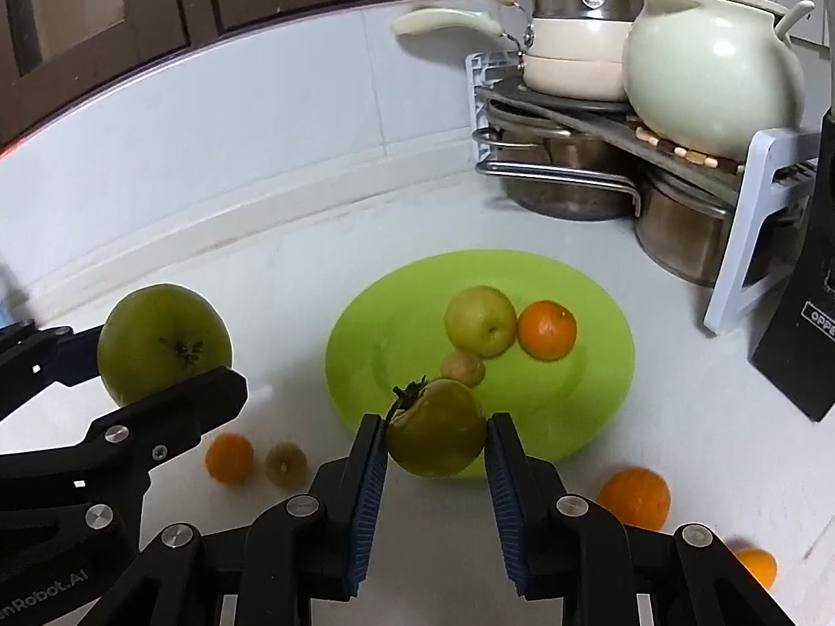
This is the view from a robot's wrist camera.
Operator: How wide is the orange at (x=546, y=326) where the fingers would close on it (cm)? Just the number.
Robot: 4.1
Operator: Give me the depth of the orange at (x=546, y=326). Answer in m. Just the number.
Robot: 0.275
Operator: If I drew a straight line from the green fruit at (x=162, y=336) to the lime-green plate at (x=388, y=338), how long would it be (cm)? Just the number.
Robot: 22.0
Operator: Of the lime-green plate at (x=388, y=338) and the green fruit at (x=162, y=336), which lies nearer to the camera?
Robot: green fruit
